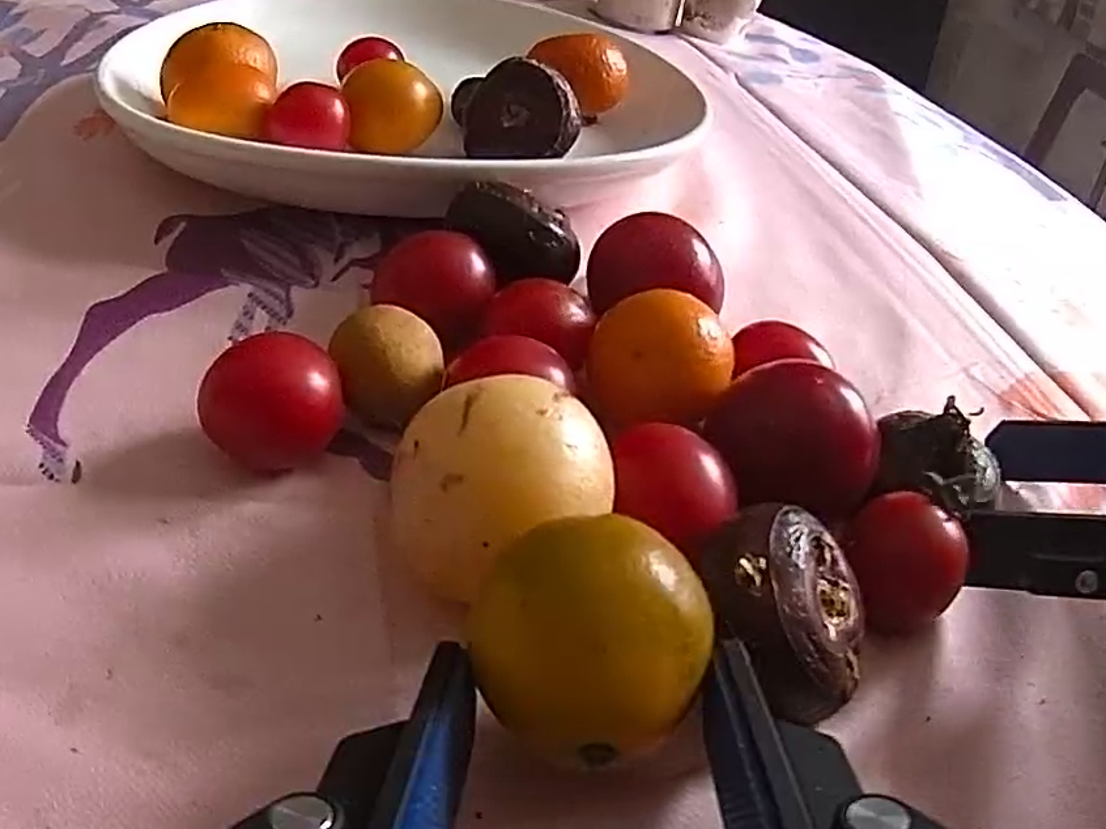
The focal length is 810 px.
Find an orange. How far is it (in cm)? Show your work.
Pixel: (659, 360)
Edges: (586, 359), (732, 359)
Apparent size = 732 - 586 = 146 px
Actual size ~ 3.4 cm
Depth = focal length * actual size / apparent size = 810 * 3.4 / 146 = 18.9 cm
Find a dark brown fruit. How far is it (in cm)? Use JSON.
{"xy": [782, 590], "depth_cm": 13.1}
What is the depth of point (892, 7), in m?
1.371
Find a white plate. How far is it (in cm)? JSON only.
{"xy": [455, 35], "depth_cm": 38.3}
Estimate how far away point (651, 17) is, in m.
0.554
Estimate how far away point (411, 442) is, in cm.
13.7
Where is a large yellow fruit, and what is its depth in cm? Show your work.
Pixel: (506, 454)
Edges: (394, 537), (589, 410)
Apparent size = sqrt((589 - 394)**2 + (537 - 410)**2) = 233 px
Actual size ~ 4.1 cm
Depth = focal length * actual size / apparent size = 810 * 4.1 / 233 = 14.3 cm
